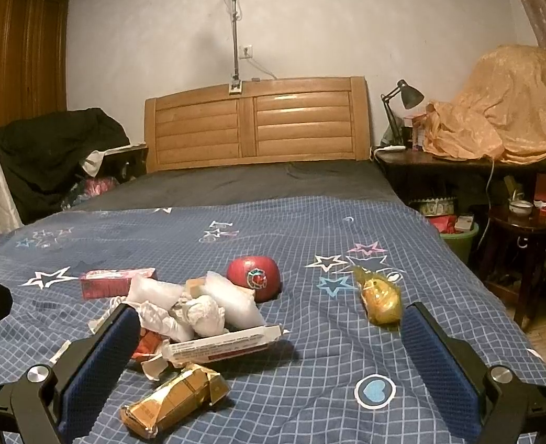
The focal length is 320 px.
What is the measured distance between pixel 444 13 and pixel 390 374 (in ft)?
7.237

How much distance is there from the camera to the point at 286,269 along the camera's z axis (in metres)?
0.553

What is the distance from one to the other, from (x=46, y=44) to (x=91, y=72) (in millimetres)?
484

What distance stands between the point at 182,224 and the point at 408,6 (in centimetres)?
190.6

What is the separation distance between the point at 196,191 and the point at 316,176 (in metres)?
0.553

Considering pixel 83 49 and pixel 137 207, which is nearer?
pixel 137 207

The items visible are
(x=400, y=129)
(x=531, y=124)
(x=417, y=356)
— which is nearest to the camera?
(x=417, y=356)

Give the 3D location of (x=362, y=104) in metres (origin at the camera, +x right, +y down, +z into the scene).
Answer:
(0.537, -0.700, 1.785)

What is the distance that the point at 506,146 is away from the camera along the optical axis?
44.36 inches

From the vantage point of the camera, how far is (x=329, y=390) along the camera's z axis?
261mm

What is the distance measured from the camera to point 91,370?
76 mm

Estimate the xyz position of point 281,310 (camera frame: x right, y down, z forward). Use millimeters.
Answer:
(11, 119, 421)

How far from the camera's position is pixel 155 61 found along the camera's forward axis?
193.9 centimetres

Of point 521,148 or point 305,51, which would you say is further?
point 305,51

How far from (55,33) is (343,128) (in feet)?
7.771

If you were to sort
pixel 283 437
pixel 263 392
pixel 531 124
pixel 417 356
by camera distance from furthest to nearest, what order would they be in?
pixel 531 124, pixel 263 392, pixel 283 437, pixel 417 356

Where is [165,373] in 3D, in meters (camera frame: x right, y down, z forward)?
(-0.111, 0.157, 0.294)

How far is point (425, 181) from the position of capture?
1318 mm

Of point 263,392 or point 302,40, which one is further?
point 302,40

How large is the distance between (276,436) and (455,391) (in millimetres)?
199

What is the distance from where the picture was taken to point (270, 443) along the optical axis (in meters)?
0.210

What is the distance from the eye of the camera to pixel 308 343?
13.36 inches

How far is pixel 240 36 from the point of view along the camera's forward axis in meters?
1.821
